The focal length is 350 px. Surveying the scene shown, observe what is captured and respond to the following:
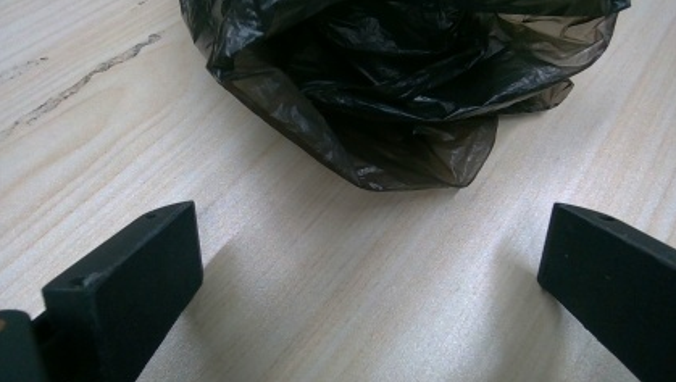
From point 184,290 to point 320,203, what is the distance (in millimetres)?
47

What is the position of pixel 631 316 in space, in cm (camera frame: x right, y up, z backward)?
(5.4, -2.3, -6.4)

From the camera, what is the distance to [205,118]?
12.6 centimetres

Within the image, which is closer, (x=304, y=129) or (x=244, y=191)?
(x=304, y=129)

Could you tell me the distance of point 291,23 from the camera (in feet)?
0.208

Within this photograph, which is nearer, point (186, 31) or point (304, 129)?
point (304, 129)

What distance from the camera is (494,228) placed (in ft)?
0.356

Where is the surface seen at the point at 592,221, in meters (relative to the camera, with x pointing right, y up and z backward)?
(0.053, -0.006, -0.072)

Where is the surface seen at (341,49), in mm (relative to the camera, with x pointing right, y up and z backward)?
(1, 40, -99)

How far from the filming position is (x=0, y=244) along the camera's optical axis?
4.12 inches

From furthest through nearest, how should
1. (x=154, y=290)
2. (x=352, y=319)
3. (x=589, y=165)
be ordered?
1. (x=589, y=165)
2. (x=352, y=319)
3. (x=154, y=290)

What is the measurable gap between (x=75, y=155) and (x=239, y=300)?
0.078m

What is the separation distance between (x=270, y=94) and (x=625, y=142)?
126 mm

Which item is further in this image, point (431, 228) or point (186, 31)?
point (186, 31)

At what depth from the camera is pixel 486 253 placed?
0.105 m

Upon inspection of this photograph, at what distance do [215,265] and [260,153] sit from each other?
1.55 inches

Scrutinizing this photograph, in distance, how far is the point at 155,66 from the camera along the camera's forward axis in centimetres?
13.6

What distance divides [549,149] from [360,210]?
70mm

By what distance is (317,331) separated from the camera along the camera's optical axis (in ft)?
0.312

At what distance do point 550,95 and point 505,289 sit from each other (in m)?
0.070

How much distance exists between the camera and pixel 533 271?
0.103 metres

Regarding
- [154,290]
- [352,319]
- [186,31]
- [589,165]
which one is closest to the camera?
[154,290]

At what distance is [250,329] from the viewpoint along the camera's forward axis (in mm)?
95
